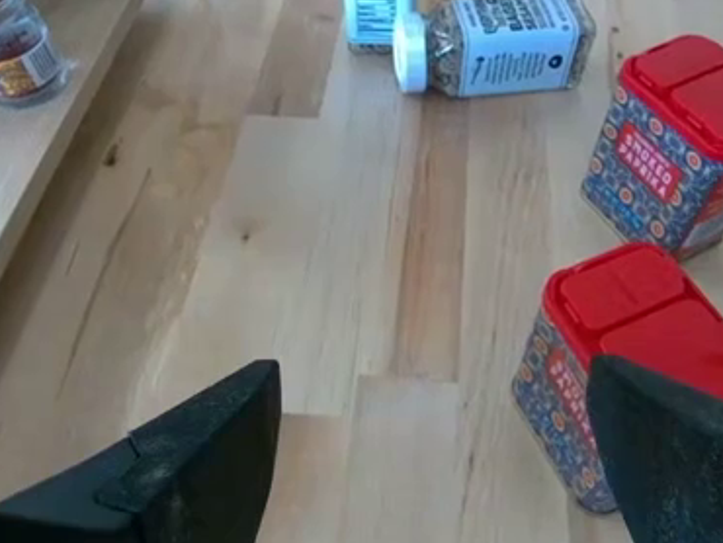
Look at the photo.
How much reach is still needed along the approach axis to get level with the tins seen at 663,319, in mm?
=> 86 mm or so.
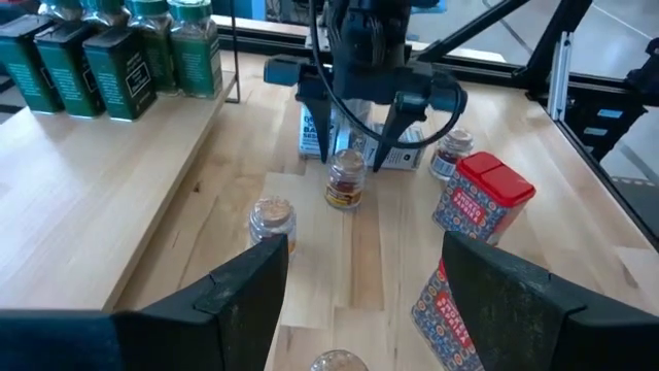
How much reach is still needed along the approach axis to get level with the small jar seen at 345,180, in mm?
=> 223 mm or so.
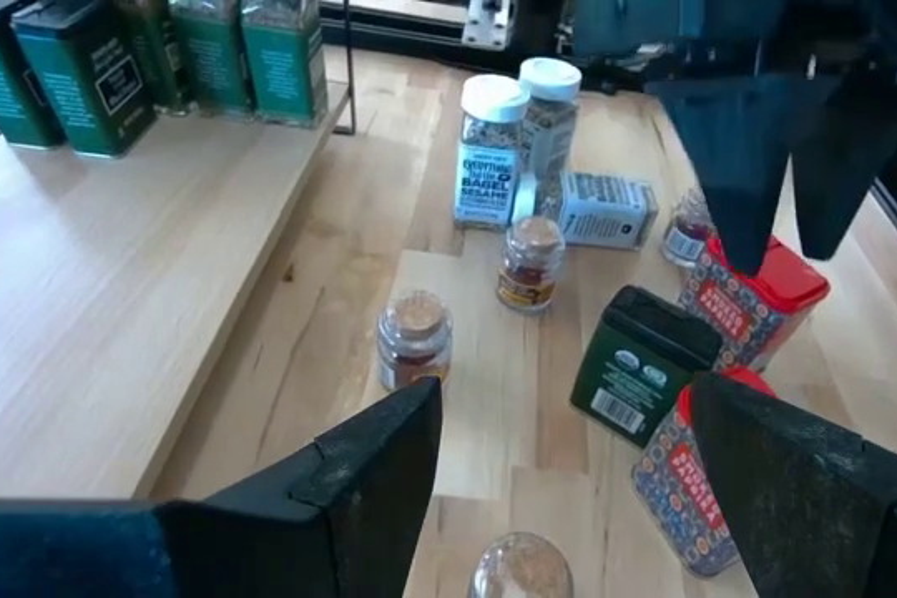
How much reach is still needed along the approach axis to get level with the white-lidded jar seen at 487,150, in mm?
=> 288 mm or so.
